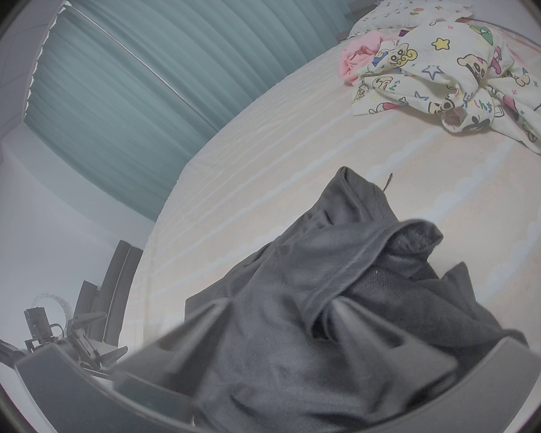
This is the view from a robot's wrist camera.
(1) What's the length of the vector from pixel (146, 174) to pixel (179, 109), in cm? Digits only.
Solution: 86.9
(2) What's the camera's distance to pixel (262, 180), in cm? Digits only.
Solution: 30.2
(3) i need the depth for pixel (226, 119)
(Unit: cm) Digits only.
Solution: 132.2
(4) From the camera, how far is pixel (188, 88), in cm? Digits only.
Solution: 106.5
(5) What is the depth value of pixel (179, 109), in cm? Digits only.
Solution: 118.1
(6) Measure the straight-line distance from pixel (188, 88) to pixel (151, 217). (Unit: cm) Digits only.
Solution: 178.5
(7) What's the camera depth reading for pixel (151, 217), in cm? Digits only.
Solution: 205.3
